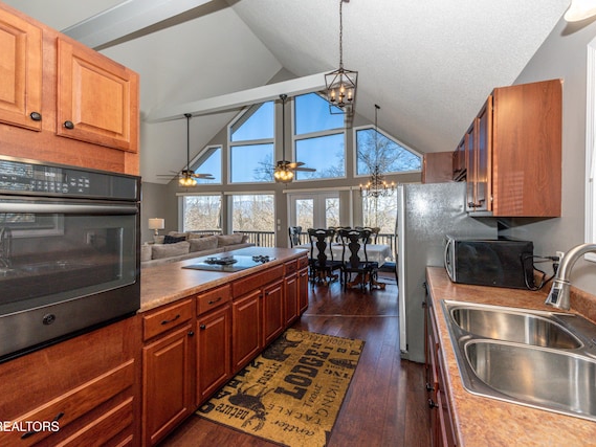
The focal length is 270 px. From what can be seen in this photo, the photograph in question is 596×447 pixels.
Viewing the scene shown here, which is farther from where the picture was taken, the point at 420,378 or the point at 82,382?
the point at 420,378

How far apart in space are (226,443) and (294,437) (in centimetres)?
41

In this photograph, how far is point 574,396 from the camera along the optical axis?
93cm

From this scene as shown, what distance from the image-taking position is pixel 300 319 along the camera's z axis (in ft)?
11.4

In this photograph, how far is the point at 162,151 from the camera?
7.54m

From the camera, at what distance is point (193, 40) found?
5.22m

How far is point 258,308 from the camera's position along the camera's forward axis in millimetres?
2436

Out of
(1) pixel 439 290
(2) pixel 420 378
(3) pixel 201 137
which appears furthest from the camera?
(3) pixel 201 137

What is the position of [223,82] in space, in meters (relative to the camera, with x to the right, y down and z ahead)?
(-1.83, -3.49, 6.69)

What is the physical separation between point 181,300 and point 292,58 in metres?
5.84

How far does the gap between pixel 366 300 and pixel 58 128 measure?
4.09m

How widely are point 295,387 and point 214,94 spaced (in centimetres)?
685

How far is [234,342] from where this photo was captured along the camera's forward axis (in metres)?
2.10

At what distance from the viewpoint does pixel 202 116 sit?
24.3 ft

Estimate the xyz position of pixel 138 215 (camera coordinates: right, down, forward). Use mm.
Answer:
(-768, -41, 1315)

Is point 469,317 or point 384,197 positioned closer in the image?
point 469,317

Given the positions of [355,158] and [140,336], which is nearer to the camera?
[140,336]

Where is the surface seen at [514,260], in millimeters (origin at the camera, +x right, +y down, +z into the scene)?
(1408, 238, 1749)

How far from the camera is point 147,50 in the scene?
487 centimetres

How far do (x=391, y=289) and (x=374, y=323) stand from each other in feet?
5.56

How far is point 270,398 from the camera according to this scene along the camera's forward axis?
1.99 meters

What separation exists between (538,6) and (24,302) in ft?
9.08

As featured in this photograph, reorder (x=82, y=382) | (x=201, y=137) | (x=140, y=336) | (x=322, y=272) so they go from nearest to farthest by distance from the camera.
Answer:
(x=82, y=382), (x=140, y=336), (x=322, y=272), (x=201, y=137)
